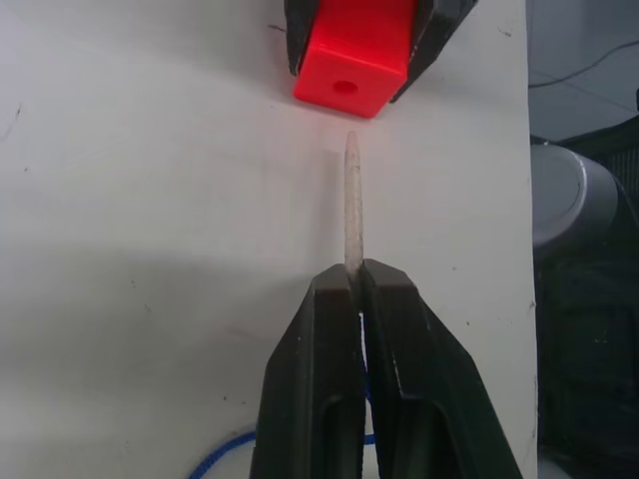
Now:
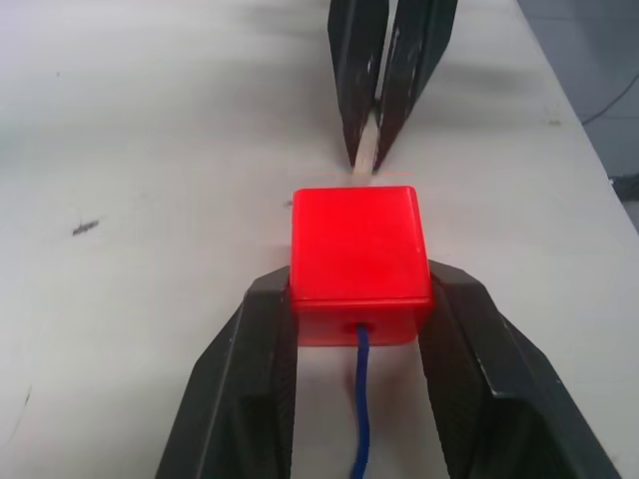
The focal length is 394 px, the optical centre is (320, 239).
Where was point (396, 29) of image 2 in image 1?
out of view
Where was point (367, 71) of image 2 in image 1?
out of view
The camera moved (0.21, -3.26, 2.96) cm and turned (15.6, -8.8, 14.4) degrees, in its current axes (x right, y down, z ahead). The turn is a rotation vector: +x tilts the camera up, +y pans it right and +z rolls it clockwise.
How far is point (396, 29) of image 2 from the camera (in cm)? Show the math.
In image 1: out of view, so can't triangulate
Depth ≈ 10.4 cm
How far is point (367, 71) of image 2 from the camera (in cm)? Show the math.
In image 1: out of view, so can't triangulate
Depth ≈ 11.1 cm
